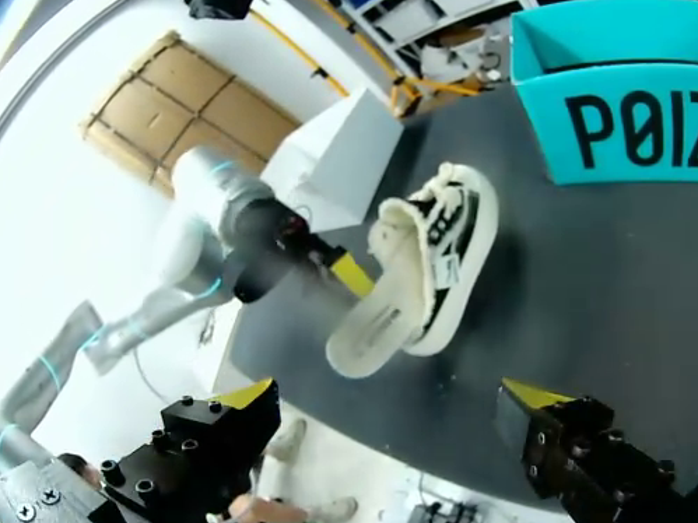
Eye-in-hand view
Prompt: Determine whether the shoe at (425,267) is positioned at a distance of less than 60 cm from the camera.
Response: Yes

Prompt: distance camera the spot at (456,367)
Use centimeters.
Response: 29.1 cm

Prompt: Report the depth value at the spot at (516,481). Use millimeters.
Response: 181 mm

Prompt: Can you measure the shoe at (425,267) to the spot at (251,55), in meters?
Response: 1.985 m

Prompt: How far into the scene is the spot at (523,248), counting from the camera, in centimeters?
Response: 30.0 cm

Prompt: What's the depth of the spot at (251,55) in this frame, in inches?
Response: 59.9 in

